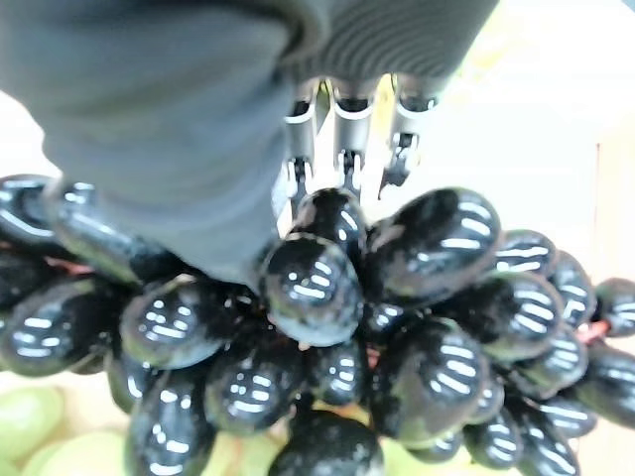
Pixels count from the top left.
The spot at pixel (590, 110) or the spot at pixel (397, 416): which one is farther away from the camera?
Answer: spot at pixel (590, 110)
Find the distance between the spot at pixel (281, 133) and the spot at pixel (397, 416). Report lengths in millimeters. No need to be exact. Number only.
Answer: 59
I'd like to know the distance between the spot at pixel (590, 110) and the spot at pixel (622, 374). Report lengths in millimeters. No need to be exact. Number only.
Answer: 144
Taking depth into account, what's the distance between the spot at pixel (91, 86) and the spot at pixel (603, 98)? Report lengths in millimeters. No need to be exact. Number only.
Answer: 210
